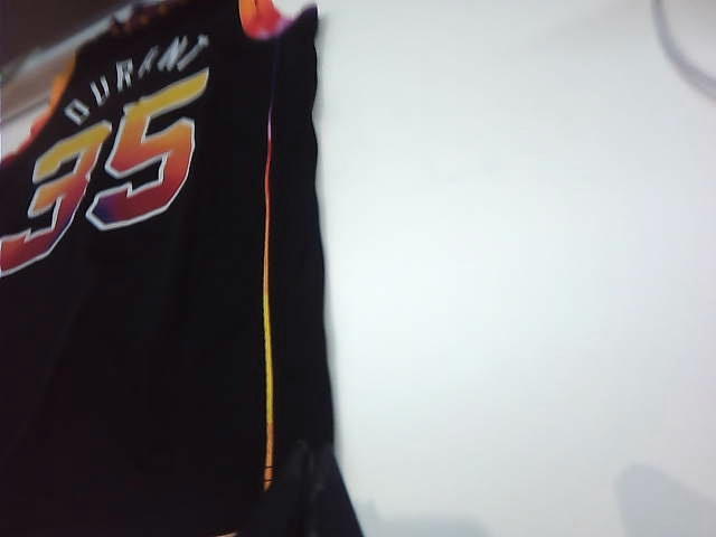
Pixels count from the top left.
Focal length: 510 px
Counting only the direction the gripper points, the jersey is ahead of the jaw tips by 156 mm.
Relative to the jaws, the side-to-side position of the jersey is 109 mm left.
